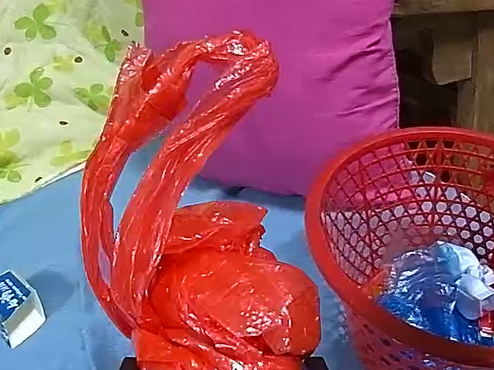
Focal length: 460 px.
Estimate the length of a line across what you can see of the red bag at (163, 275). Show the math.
Actual span ≈ 4.9 cm
Edges: (93, 288), (273, 256)
Span in the image = √((273 - 93)² + (288 - 256)²) = 183 px
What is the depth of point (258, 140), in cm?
49.8
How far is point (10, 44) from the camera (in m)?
0.93
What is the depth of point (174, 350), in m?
0.10
